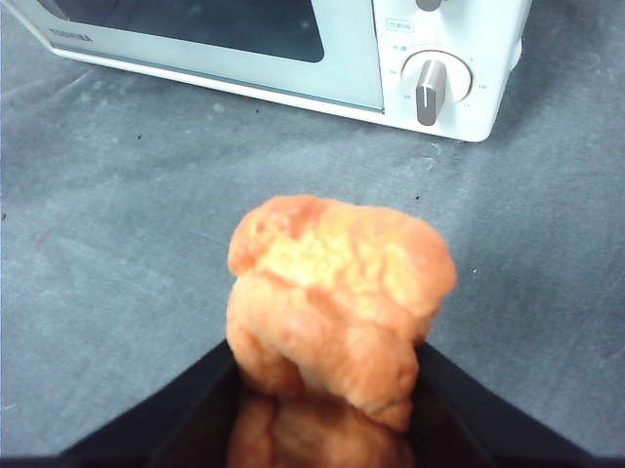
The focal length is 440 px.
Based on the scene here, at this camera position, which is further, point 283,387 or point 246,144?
point 246,144

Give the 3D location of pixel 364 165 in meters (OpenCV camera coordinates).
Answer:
(0.031, -0.048, 0.310)

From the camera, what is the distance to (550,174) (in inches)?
11.11

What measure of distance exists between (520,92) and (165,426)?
316mm

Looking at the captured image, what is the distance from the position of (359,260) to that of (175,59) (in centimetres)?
29.3

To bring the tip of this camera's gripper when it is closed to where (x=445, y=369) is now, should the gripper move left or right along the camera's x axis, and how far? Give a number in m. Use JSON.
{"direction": "right", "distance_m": 0.026}

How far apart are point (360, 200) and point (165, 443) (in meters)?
0.242

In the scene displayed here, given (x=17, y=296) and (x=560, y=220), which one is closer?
(x=560, y=220)

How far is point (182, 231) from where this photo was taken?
31.8 cm

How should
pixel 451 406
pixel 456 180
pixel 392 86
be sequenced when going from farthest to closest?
1. pixel 456 180
2. pixel 392 86
3. pixel 451 406

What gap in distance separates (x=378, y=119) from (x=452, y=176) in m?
0.063

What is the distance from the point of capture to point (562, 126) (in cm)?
29.4

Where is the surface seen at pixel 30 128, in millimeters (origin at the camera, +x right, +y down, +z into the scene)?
(-255, -92, 389)

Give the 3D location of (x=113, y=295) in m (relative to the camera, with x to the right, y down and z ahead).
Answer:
(-0.144, 0.044, 0.308)

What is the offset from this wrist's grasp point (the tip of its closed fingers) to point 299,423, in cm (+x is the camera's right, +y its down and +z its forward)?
(-0.5, 0.8, -3.7)

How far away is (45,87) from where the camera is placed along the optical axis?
406mm

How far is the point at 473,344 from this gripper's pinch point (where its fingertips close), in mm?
158

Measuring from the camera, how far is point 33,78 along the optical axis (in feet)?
1.359

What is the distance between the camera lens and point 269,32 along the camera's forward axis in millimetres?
258

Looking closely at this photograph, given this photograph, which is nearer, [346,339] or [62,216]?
[346,339]

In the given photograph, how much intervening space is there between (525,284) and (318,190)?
0.144 m

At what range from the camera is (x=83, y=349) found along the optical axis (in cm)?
29.7

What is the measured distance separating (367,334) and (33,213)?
35.8 cm

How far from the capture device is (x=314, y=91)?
29.1 cm

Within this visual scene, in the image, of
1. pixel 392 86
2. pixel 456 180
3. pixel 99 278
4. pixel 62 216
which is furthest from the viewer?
pixel 62 216

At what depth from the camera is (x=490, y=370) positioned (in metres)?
0.245

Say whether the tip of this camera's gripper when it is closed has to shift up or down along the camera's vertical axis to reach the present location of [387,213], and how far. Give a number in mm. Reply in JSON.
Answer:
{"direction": "up", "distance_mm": 34}
